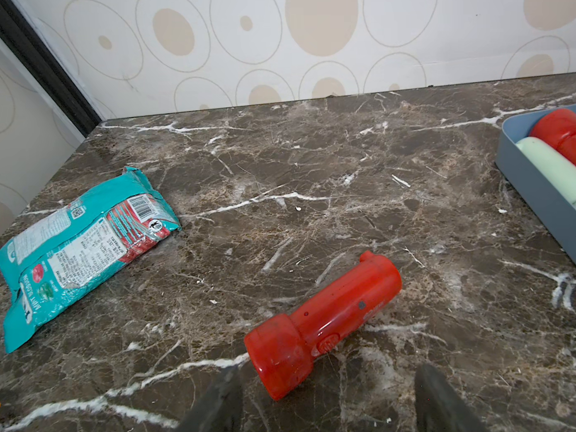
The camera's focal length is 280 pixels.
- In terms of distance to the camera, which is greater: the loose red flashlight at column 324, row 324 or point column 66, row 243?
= point column 66, row 243
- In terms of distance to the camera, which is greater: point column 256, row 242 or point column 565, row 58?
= point column 565, row 58
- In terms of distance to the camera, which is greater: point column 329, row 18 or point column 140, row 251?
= point column 329, row 18
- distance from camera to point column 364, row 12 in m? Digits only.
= 0.399
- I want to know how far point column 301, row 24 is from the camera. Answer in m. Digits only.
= 0.423
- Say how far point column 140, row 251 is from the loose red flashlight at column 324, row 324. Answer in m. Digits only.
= 0.206
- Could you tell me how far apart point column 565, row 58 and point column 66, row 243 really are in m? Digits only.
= 0.707
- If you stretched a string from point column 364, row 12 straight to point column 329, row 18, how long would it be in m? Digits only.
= 0.051
